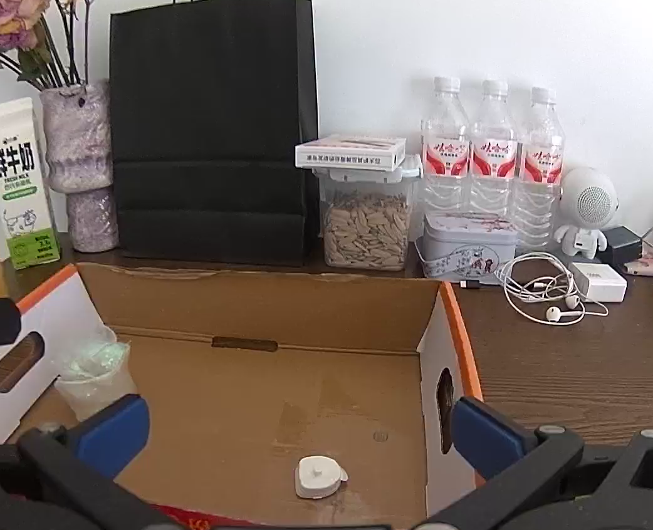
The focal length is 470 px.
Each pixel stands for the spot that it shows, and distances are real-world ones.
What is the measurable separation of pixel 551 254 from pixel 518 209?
7.9 cm

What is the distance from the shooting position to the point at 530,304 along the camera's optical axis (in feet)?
1.525

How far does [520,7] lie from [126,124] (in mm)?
529

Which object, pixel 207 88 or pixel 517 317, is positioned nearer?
pixel 517 317

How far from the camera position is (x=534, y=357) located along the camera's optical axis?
1.242ft

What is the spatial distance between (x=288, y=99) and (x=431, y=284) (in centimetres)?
26.5

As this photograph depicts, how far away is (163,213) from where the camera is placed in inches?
22.31

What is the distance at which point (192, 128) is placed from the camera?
522 millimetres

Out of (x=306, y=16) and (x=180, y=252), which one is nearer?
(x=306, y=16)

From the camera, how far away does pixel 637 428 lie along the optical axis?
11.13 inches

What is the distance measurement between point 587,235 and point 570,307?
0.506 feet

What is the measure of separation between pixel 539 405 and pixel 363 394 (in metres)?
0.138

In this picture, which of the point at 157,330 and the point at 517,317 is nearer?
the point at 157,330

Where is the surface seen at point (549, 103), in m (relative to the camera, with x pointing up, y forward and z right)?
(0.206, 0.517, 0.283)

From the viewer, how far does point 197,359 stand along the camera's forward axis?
0.372 metres

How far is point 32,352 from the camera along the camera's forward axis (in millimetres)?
318

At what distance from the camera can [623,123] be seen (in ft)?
1.752

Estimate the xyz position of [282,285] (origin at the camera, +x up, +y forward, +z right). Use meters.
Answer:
(-0.017, 0.370, -0.035)

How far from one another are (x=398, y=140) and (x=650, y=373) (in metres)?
0.374

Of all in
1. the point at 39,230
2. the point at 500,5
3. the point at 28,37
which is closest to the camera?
the point at 28,37

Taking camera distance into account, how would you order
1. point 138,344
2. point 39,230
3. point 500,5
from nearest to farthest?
point 138,344
point 500,5
point 39,230

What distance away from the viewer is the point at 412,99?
22.69 inches

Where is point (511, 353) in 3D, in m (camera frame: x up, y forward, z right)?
(-0.076, 0.386, 0.165)
